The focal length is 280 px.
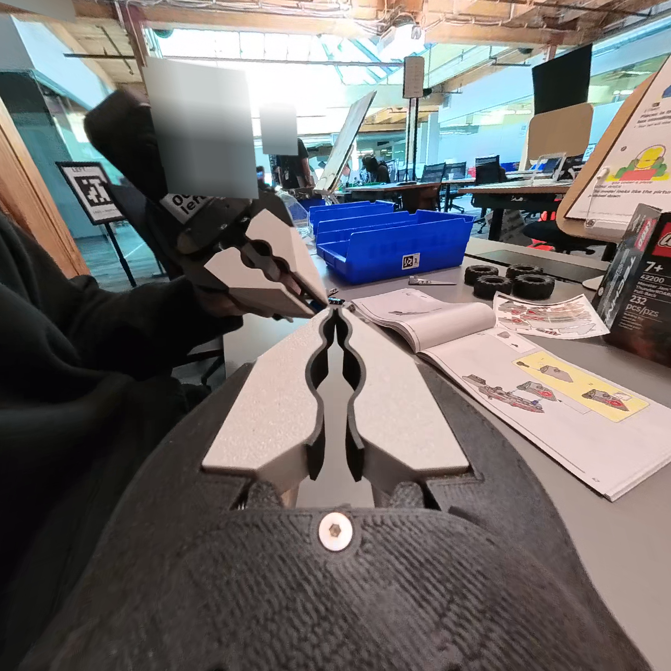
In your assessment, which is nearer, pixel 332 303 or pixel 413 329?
pixel 413 329

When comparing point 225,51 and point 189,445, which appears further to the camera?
point 225,51

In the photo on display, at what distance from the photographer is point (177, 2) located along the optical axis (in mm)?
3501

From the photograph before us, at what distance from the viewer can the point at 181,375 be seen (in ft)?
4.938

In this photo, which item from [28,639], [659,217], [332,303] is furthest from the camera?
[332,303]

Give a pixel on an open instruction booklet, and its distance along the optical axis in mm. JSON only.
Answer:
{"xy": [508, 381], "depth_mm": 279}

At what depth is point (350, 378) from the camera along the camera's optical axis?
11.0cm

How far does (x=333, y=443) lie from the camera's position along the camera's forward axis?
231mm

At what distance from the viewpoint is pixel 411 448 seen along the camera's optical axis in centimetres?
6.8

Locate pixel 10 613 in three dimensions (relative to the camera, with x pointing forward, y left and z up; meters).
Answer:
(0.131, 0.151, -0.129)

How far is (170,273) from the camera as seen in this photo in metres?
1.170

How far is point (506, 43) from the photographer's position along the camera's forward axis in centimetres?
497.8

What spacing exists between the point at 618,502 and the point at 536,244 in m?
2.717

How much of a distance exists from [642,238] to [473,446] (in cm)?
38.3

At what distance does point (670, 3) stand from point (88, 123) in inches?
334.52

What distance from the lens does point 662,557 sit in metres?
0.150

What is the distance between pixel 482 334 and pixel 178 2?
567.6 cm

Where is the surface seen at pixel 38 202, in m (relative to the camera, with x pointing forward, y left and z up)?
(0.617, 0.651, 0.292)

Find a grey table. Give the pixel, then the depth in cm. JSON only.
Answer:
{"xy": [617, 544], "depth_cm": 15.6}

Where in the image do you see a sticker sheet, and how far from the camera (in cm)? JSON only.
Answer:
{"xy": [544, 321], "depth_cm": 38.3}
